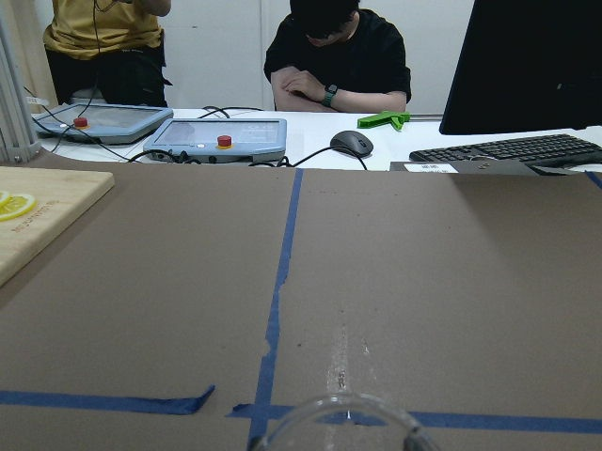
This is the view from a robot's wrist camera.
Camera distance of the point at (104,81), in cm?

148.8 cm

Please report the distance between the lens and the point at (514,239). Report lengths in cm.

46.1 cm

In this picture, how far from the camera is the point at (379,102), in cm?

134.2 cm

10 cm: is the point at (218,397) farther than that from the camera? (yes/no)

yes

